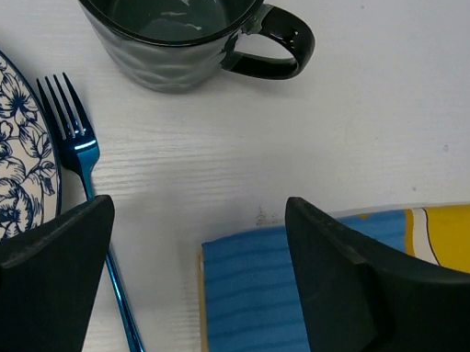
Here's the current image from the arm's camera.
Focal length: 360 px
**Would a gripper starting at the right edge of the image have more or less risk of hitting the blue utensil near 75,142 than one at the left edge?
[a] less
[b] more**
a

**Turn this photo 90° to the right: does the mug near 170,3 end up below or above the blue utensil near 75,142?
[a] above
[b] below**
b

